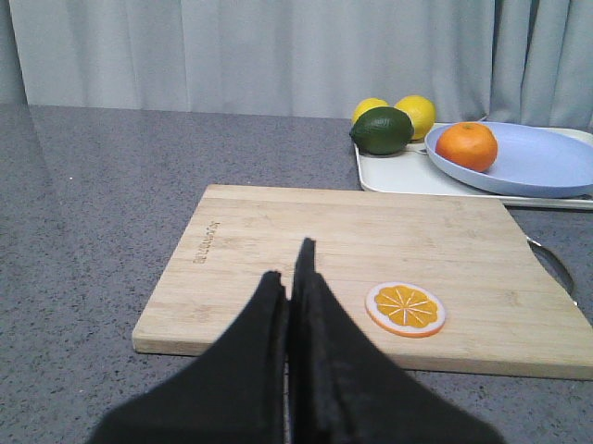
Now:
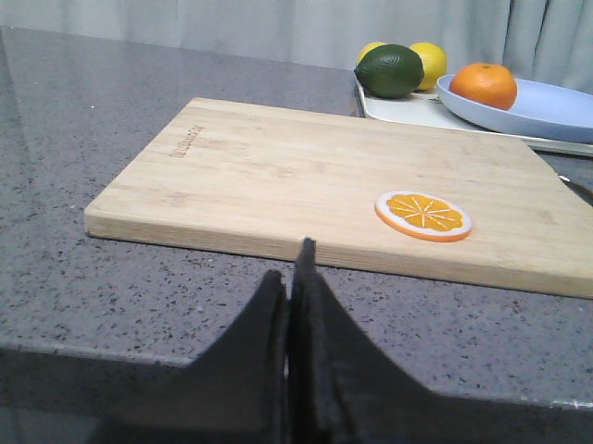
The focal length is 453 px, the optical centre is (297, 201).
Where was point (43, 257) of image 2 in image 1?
[104, 378]
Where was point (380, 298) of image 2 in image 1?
hidden
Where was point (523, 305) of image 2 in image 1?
[487, 390]
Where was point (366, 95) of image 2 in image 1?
[362, 155]
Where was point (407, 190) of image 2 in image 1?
[393, 280]
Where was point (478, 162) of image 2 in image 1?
[458, 235]
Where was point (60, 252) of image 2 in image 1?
[117, 372]
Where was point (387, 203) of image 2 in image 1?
[375, 299]
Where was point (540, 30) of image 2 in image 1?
[524, 69]
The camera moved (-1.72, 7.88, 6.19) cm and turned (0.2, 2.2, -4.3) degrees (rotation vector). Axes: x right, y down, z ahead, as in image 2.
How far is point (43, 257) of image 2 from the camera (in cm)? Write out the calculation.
Match in image 1: (104, 378)
Lens distortion: small
With the camera's turn undone = (104, 378) rotated by (-0.2, -2.2, 4.3) degrees = (70, 367)
Parallax in y = 367 − 257 = 110 px
Pixels from centre = 367 − 201 = 166 px
Depth = (focal length × move down − pixels from centre × move ahead) / parallax = (453 × 7.88 − 166 × 6.19) / 110 = (3569.64 − 1027.54) / 110 = 2542.1 / 110 = 23.1 cm
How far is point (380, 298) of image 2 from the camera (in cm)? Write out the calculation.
Match in image 1: hidden, so can't triangulate
Estimated depth ≈ 23.6 cm
